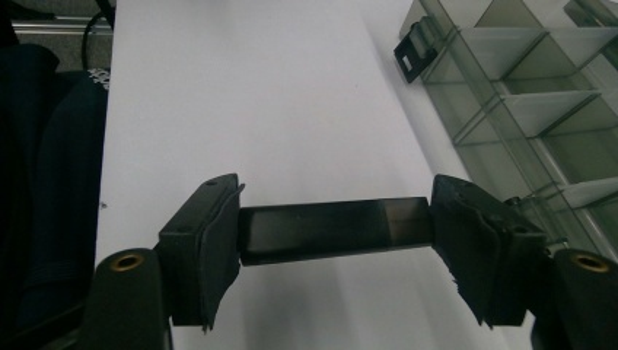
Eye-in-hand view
Find the depth of the dark flat plastic strip at (328, 231). (in cm) Digits only.

8.4

How far off is the spot at pixel (206, 99) from whoever took this picture? (in cm) Digits only.

17.1

Estimate the distance between the camera and the spot at pixel (461, 228). (in cm) Digits only.

7.5

Depth ordering question: the spot at pixel (247, 299) in front of the spot at pixel (360, 215) relative to the camera?

no

What is the distance between the camera and the spot at pixel (426, 318)? (in cm) Digits only.

13.5

What is the depth separation between the spot at pixel (145, 261) and the spot at pixel (127, 41), the farther of the two? (in cm) Digits only.

12.0

In three-dimensional space, how far apart are the spot at pixel (247, 299) and the spot at pixel (145, 261)? (in cm) Digits only.

7.4

